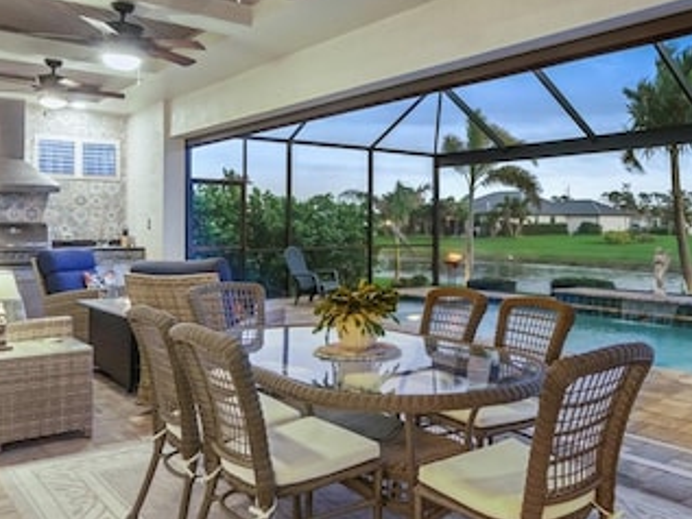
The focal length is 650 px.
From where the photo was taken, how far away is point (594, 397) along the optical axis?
1.85 meters

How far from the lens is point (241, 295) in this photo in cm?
396

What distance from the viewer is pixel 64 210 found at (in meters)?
9.45

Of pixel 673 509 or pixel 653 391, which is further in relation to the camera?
pixel 653 391

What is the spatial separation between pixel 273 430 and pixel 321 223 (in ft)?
22.0

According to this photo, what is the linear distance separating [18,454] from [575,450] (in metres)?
3.18

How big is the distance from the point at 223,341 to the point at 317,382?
52 cm

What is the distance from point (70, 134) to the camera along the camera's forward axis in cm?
945

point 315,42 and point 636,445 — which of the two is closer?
point 636,445

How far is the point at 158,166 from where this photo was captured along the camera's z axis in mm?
8759

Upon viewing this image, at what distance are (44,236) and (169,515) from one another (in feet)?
22.4

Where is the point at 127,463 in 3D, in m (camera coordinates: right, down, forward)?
(-1.12, 1.07, 3.69)

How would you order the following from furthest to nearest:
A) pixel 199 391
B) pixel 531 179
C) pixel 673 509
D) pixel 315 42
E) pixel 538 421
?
pixel 531 179, pixel 315 42, pixel 673 509, pixel 199 391, pixel 538 421

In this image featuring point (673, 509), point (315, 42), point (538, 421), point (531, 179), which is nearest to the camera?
point (538, 421)

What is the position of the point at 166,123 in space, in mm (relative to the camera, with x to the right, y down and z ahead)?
(-2247, -1778, 8635)

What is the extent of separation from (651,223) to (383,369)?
5135 millimetres

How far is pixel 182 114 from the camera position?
325 inches

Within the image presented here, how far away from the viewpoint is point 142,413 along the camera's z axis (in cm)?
456

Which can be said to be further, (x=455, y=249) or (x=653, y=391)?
(x=455, y=249)

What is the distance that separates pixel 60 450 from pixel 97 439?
0.21 m

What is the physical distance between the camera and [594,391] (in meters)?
1.83

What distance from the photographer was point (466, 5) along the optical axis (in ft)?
13.2

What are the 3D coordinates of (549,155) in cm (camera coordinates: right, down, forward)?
(200, -102, 607)
